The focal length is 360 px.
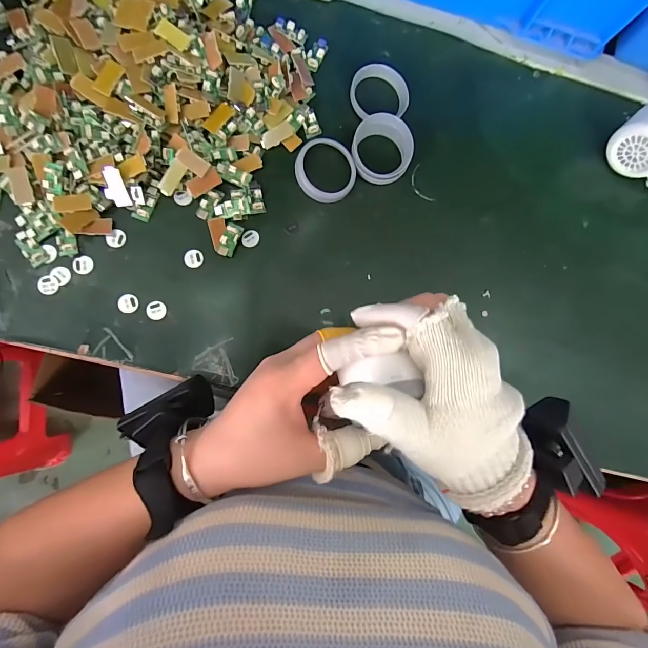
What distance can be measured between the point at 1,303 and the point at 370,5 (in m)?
0.462

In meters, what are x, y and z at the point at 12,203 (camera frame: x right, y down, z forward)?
(-0.277, -0.107, 0.321)

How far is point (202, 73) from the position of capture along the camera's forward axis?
0.332 metres

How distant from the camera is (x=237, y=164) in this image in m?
0.344

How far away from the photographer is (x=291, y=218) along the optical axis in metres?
0.341

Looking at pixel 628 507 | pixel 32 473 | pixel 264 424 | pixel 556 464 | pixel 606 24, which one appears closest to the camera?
pixel 264 424

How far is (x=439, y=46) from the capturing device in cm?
38.6

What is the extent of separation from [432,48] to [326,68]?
0.120m

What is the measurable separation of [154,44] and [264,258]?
0.698ft

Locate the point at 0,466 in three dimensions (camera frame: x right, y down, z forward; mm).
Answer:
(-700, 309, 780)

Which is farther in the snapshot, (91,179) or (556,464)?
(91,179)

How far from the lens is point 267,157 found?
353 mm

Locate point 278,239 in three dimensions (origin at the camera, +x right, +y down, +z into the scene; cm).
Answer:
(-4.3, -8.0, 33.8)

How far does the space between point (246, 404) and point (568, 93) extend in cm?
48.6

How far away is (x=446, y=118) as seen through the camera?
386 mm

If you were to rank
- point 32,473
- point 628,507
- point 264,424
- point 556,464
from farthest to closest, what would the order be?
point 32,473
point 628,507
point 556,464
point 264,424

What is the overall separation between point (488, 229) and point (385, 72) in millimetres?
191

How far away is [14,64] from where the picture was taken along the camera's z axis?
13.14 inches

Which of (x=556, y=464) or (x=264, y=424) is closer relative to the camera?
(x=264, y=424)

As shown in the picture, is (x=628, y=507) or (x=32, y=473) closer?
(x=628, y=507)

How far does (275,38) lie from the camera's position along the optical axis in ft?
1.199

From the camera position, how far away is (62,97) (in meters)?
0.317

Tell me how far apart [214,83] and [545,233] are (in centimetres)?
36.4
